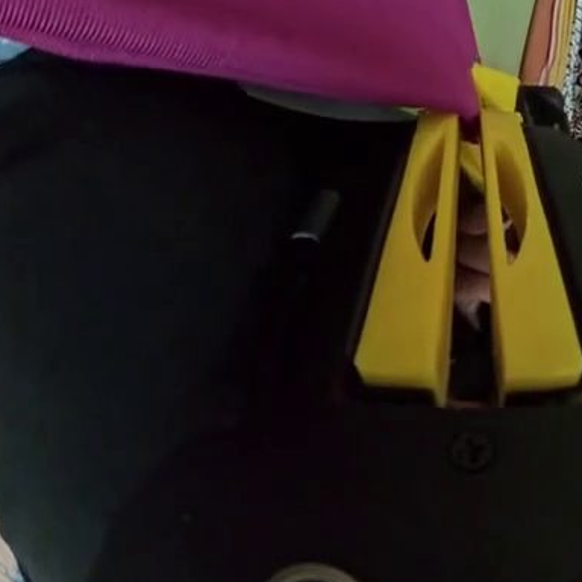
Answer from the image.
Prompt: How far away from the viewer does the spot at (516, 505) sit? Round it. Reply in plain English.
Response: The z-distance from the camera to the spot at (516, 505) is 0.05 meters.

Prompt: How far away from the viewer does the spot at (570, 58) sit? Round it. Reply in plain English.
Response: The z-distance from the camera to the spot at (570, 58) is 0.64 meters.

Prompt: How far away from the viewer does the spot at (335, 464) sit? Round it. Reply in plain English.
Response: The z-distance from the camera to the spot at (335, 464) is 0.06 meters.

